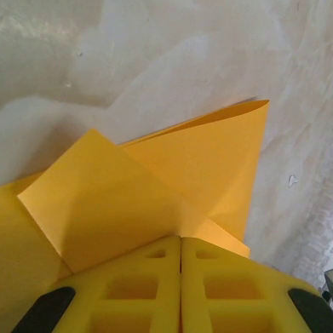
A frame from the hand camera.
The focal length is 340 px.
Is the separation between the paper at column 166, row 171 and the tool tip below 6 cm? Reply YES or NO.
YES
